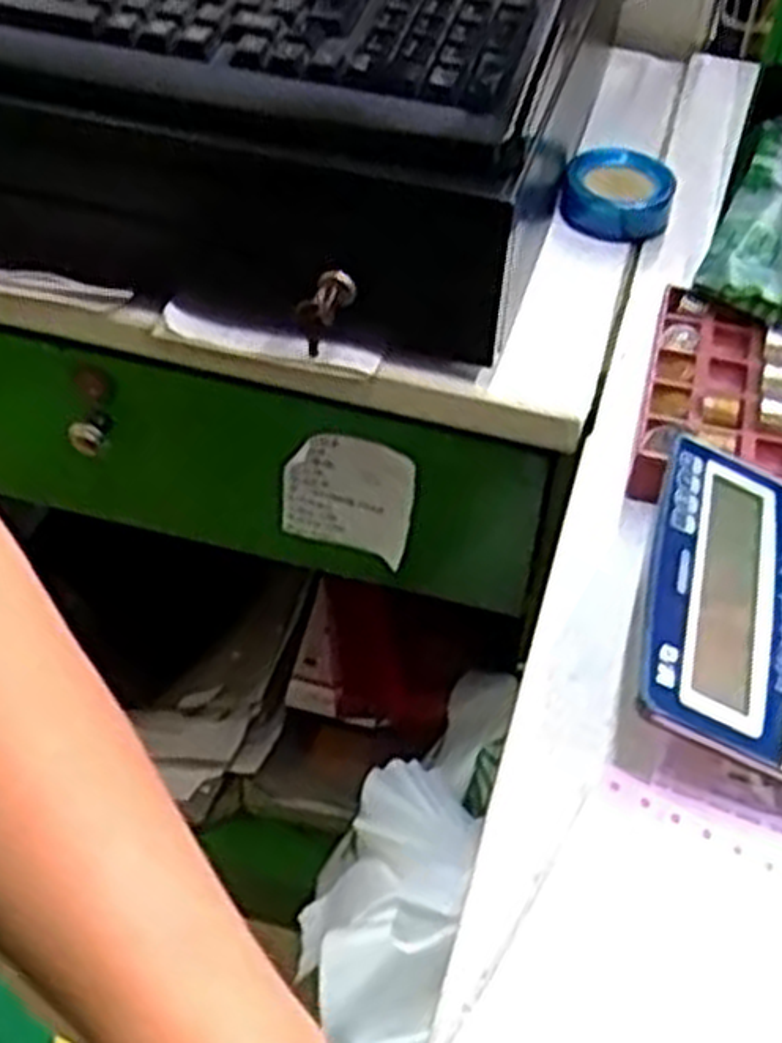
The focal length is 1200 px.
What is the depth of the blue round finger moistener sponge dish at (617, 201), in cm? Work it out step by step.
Endpoints: (559, 194), (674, 194)
True size ≈ 7.2 cm
Apparent size = 674 − 559 = 115 px
Distance from the camera = focal length × true size / apparent size = 1200 × 7.2 / 115 = 75.1 cm
